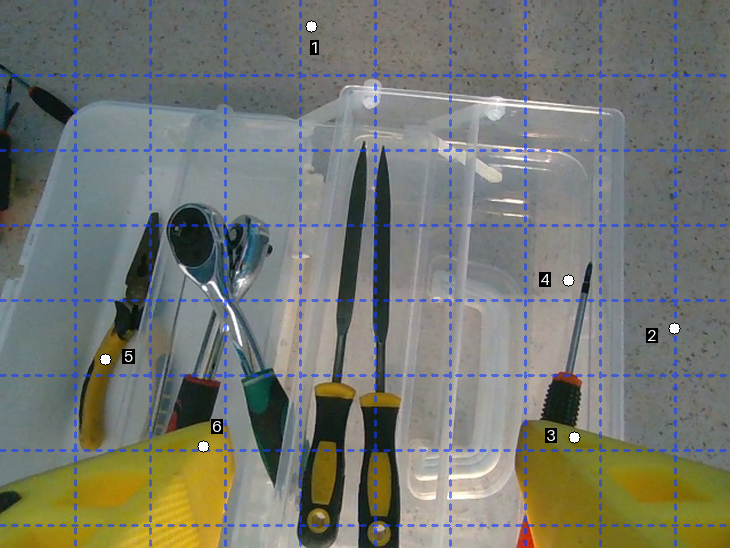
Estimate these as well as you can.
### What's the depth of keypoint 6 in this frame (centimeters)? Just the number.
7.9

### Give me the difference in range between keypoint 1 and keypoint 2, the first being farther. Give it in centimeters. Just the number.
7.1

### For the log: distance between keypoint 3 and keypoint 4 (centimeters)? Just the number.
25.0

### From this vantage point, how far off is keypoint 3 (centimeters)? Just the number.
8.0

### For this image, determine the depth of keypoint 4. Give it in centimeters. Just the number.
30.7

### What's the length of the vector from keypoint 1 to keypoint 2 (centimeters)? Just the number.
35.6

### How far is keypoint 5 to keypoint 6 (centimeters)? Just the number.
26.1

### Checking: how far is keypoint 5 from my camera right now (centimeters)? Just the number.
29.5

